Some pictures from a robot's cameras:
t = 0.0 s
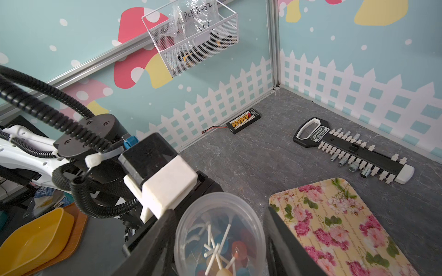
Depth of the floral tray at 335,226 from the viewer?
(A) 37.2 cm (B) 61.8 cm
(A)
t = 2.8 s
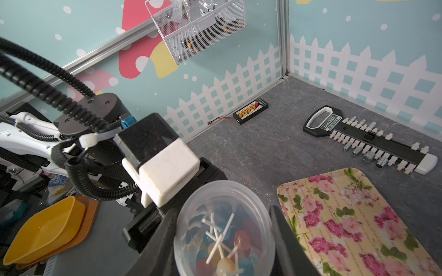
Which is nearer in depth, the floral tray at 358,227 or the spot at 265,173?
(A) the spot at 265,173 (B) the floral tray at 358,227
(B)
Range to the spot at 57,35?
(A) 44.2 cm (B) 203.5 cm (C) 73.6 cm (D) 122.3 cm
(A)
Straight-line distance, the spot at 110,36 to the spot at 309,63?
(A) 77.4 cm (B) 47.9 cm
(A)
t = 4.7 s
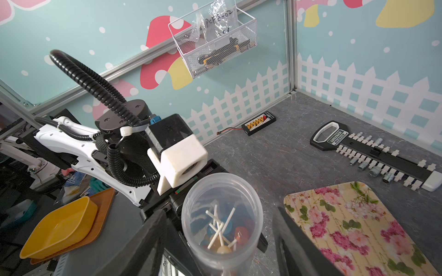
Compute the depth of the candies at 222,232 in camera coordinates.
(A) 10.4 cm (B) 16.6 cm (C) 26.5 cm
(A)
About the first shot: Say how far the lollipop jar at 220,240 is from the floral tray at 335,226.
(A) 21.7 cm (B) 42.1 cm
(B)
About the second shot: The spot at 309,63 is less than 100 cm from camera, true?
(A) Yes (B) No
(A)
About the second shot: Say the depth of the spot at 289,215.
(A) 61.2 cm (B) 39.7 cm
(B)
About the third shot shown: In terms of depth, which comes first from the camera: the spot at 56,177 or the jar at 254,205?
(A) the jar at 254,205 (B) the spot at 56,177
(A)
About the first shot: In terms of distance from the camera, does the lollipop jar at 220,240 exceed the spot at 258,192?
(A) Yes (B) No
(B)
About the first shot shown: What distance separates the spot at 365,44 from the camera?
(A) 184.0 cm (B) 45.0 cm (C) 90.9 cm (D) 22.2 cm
(B)
